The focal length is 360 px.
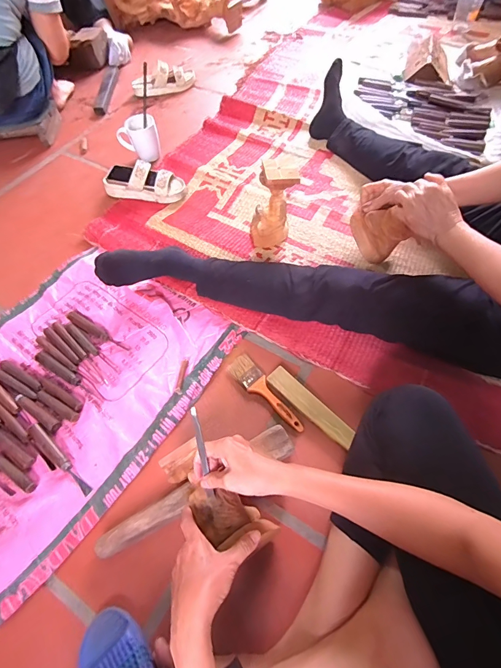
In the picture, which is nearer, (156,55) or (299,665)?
(299,665)

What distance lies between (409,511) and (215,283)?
53.2 centimetres

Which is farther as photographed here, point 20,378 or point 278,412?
point 20,378

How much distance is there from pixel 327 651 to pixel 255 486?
0.198 m

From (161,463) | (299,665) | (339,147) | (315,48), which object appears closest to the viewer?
(299,665)

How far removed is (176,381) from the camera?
0.678 meters

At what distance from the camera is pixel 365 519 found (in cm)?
41.9

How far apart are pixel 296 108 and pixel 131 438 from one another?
1113 millimetres

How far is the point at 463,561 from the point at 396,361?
37.1 cm

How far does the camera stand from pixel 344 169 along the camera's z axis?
99.3cm

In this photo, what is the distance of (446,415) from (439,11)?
1739mm

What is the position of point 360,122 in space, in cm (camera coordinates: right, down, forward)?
(30.5, -58.4, 98.4)

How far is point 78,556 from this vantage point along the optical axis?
55.0 centimetres

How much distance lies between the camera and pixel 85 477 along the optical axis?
60.6 cm

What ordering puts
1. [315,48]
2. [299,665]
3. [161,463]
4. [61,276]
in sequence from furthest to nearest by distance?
[315,48]
[61,276]
[161,463]
[299,665]

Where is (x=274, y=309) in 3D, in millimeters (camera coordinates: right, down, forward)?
(50, -51, 736)

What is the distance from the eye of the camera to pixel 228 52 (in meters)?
1.428

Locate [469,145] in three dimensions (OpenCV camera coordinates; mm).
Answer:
(595, -512, 966)

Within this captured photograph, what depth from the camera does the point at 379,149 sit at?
910mm

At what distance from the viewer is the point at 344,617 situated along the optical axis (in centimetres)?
44.3

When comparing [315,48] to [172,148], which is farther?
[315,48]

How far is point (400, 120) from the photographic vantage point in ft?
3.472

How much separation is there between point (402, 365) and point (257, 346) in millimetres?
279
